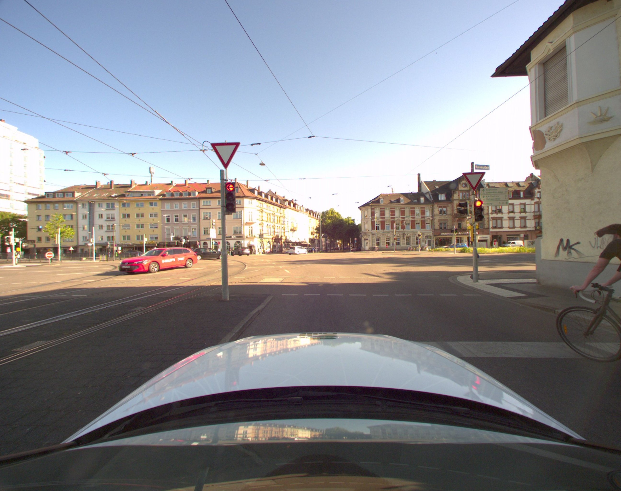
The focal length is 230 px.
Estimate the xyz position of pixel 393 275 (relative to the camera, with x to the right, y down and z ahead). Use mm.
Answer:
(3766, 1495, 11112)

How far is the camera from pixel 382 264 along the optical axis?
55.8ft

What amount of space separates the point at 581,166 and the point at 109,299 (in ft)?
45.0

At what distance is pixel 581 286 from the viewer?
118 inches

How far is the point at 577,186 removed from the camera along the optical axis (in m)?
6.50

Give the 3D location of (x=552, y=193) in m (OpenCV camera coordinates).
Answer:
(7.36, -1.56, 7.20)

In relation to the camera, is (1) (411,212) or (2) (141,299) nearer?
(2) (141,299)

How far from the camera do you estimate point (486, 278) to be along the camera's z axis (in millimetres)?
9380

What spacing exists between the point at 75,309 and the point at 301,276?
24.6ft

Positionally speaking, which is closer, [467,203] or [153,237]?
[467,203]

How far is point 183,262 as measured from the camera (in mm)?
15828

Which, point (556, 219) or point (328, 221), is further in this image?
point (328, 221)

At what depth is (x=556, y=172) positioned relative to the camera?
22.8 feet

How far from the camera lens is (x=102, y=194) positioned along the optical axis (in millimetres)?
60566

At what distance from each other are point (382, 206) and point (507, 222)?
3060 centimetres

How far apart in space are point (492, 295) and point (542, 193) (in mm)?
3794

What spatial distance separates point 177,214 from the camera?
191 feet

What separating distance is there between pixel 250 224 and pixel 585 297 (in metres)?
59.3

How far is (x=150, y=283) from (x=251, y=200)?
51684 mm

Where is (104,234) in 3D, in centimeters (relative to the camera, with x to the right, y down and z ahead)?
(-5296, -228, 5856)

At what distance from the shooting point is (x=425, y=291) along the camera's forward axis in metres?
7.42

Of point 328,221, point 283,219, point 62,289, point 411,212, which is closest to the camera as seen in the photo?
point 62,289

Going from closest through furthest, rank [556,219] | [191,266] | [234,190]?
[234,190]
[556,219]
[191,266]
